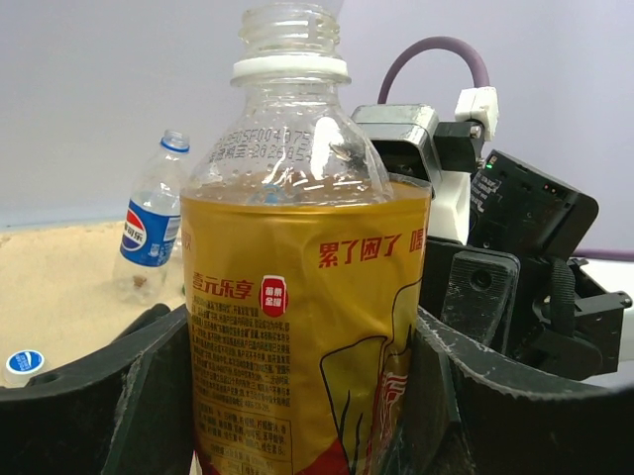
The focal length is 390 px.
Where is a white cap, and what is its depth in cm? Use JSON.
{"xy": [25, 363], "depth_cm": 36.3}
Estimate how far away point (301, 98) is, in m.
0.097
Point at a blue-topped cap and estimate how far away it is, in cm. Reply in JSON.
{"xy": [174, 141], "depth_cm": 42.2}
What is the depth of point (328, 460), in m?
0.094
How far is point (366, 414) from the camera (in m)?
0.095
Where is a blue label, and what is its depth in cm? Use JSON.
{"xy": [151, 233], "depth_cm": 45.0}
